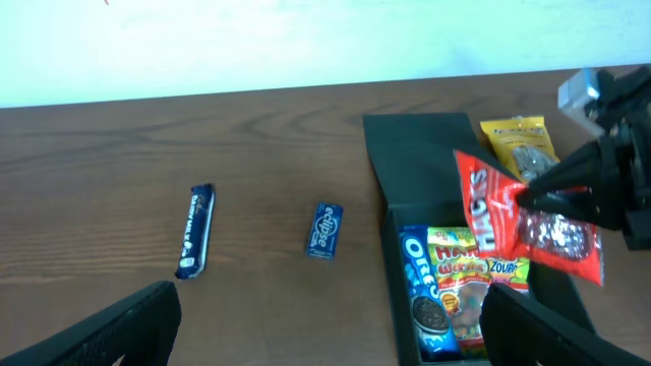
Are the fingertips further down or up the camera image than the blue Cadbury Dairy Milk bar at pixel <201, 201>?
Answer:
Down.
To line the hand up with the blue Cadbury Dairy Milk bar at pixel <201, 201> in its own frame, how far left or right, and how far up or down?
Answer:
18.6 cm left, 16.7 cm down.
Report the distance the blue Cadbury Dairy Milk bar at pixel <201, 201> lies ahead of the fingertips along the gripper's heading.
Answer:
35.4 cm.
